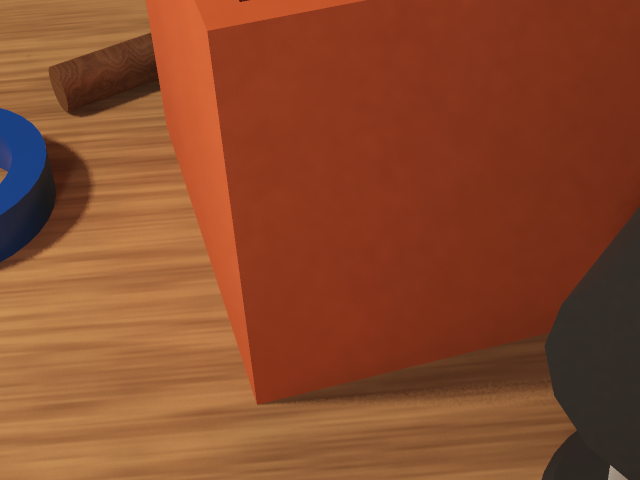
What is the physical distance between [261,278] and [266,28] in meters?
0.102

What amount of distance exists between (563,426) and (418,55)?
0.159 meters

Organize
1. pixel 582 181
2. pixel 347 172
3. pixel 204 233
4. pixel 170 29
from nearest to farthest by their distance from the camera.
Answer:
pixel 347 172 → pixel 582 181 → pixel 170 29 → pixel 204 233

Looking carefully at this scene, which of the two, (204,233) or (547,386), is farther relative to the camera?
(204,233)

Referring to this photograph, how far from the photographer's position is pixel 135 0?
737 millimetres

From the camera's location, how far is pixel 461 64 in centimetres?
41.2

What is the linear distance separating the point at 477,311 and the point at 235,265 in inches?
4.04

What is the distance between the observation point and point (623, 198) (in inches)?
18.59

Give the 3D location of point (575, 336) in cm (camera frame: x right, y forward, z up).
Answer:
(6.6, 32.0, -2.5)

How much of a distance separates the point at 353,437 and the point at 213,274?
0.113m

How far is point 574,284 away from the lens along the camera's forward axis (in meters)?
0.495

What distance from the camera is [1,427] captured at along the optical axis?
1.598 feet

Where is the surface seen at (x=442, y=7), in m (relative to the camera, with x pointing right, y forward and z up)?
(0.039, 0.396, 0.074)

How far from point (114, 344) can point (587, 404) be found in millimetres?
244

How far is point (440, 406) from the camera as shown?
48.2 centimetres

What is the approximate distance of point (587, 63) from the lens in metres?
0.426

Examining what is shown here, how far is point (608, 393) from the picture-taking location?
12.79 inches

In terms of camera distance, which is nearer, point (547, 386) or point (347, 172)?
point (347, 172)

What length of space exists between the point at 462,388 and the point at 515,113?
118 millimetres

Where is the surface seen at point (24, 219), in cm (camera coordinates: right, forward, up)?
(-13.4, 56.4, 0.9)

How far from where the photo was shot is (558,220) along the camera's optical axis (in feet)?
1.542

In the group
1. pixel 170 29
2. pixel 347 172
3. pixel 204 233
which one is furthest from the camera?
pixel 204 233

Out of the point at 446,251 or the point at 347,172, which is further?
the point at 446,251
